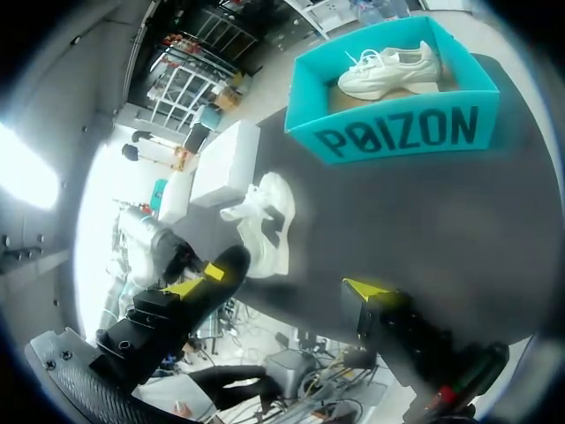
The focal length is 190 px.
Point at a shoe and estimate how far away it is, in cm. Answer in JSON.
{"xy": [267, 203], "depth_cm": 46.9}
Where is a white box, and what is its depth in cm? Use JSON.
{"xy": [226, 163], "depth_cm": 62.4}
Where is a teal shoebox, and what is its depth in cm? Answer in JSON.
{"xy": [391, 121], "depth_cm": 22.7}
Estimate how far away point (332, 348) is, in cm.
87.2
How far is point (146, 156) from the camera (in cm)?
357.7
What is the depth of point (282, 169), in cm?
56.0
